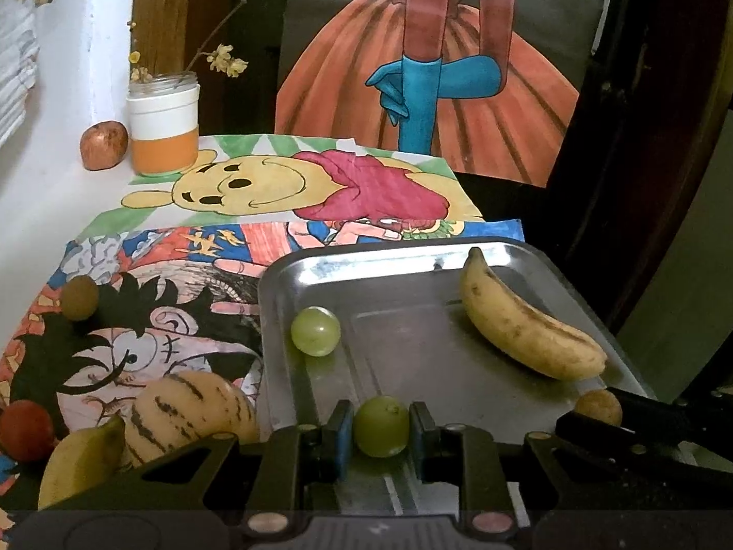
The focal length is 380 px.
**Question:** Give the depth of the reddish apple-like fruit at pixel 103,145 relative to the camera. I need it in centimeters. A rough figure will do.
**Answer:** Estimated at 33 cm.

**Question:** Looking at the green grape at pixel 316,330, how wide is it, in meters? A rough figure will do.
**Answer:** I'd say 0.03 m.

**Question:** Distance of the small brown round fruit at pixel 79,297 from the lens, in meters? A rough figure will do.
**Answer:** 0.18 m or so.

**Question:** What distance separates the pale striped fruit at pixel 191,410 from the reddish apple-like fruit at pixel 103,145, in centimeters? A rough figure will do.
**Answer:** It's about 42 cm.

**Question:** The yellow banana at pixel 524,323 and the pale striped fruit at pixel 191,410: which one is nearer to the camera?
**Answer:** The pale striped fruit sits closer.

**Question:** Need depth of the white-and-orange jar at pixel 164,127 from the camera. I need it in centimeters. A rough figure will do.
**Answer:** About 32 cm.

